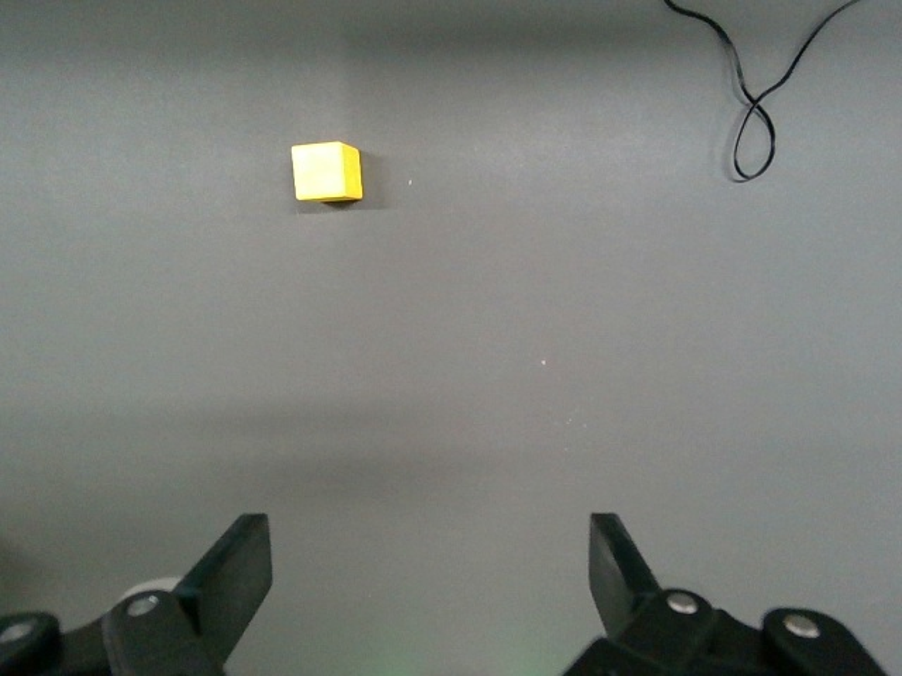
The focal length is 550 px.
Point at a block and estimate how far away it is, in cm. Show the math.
Pixel: (327, 168)
Edge pixels: (293, 175), (359, 169)
Size in the image = sqrt((359 - 293)**2 + (175 - 169)**2) = 66 px
Actual size ~ 6.4 cm
Distance from the camera = focal length * actual size / size in the image = 550 * 6.4 / 66 = 53.3 cm
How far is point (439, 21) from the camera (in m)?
0.527
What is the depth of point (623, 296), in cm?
57.1
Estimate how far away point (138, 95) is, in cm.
54.7
